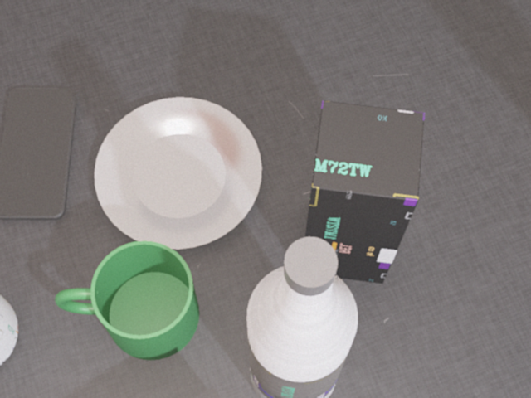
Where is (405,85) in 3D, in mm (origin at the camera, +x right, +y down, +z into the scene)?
(142, -115, 874)

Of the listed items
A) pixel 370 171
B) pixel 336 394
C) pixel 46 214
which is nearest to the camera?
pixel 370 171

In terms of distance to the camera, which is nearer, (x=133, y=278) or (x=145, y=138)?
(x=133, y=278)

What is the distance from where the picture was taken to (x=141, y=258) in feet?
2.474

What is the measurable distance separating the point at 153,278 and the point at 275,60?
10.29 inches

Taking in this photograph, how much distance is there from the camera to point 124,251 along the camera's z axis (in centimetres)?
72.7

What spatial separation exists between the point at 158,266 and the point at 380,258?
199mm

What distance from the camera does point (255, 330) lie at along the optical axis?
57.7 centimetres

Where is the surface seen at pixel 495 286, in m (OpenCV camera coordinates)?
(0.212, 0.080, 0.792)

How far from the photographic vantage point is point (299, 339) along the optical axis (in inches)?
21.69

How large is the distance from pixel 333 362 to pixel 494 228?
0.304 meters

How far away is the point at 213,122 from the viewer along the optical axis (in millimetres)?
845

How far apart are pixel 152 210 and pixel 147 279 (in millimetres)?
69

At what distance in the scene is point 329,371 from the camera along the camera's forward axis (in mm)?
601

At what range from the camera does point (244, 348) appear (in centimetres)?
76.9

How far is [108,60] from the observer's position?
34.86 inches

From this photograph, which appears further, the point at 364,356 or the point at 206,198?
the point at 206,198
